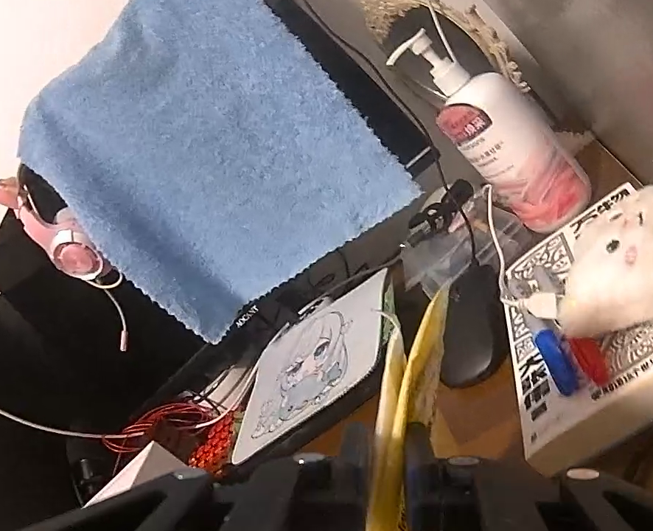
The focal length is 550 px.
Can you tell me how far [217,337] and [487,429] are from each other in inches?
14.50

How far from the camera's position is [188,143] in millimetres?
576

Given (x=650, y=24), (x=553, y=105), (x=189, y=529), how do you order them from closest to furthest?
1. (x=189, y=529)
2. (x=650, y=24)
3. (x=553, y=105)

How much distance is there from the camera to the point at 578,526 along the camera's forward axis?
0.069 meters

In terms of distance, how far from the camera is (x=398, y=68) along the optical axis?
1.407 feet

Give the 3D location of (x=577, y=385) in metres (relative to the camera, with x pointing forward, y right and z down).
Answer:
(0.247, 0.124, 0.059)

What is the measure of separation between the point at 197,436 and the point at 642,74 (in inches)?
26.81

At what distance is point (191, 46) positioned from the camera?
0.536m

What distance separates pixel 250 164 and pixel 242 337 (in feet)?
0.850

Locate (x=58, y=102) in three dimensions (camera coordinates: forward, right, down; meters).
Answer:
(0.564, -0.314, -0.191)

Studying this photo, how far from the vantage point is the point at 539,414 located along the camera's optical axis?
0.258 m

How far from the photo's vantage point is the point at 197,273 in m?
0.636

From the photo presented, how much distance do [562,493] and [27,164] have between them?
2.170 ft

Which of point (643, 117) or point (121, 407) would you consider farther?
point (121, 407)

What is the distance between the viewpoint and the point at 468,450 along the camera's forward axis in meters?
0.325

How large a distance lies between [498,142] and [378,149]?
0.562 feet

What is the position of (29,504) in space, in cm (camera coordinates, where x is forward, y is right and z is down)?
(61.3, -41.4, 31.1)

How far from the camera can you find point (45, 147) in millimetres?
575

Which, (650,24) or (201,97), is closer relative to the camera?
(650,24)

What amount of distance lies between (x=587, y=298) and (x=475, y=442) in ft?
0.423

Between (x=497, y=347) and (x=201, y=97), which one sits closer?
(x=497, y=347)

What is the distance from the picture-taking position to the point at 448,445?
34.6 centimetres

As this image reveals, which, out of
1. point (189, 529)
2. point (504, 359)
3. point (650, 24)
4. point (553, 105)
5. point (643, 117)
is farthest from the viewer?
point (553, 105)
